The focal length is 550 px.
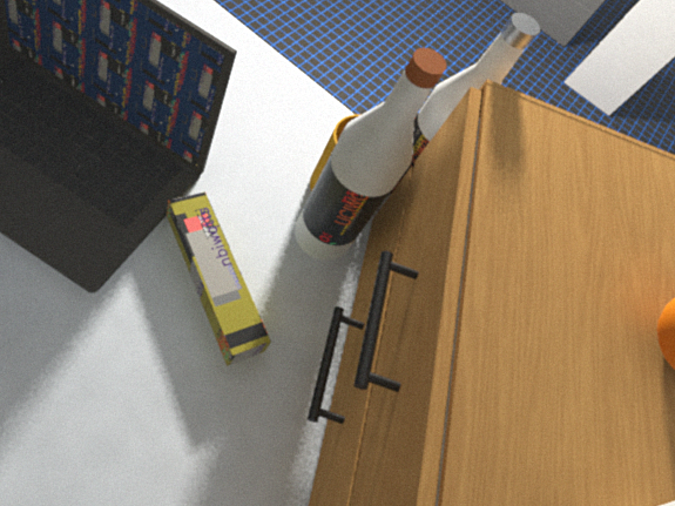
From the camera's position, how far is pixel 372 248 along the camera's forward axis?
0.689 meters

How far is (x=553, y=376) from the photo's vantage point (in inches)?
16.03

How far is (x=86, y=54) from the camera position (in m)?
0.631

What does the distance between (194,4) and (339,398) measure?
2.097 feet

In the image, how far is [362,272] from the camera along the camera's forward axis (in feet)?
2.281

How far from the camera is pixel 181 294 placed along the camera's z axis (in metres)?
0.622

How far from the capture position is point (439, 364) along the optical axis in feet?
1.280

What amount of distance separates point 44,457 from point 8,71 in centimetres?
47.6

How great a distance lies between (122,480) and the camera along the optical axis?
1.697 ft

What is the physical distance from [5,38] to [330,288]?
524 millimetres

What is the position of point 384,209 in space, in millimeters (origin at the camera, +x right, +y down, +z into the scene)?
(58, -54, 703)

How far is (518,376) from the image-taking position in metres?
0.398

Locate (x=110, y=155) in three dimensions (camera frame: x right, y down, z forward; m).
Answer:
(-0.278, -0.120, 0.659)

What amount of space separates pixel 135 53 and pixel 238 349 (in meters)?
0.347

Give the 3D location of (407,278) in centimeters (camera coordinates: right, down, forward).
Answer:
(6.4, 2.4, 51.4)

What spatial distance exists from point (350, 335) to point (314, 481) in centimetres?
16.2

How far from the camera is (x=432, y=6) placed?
7.239 feet
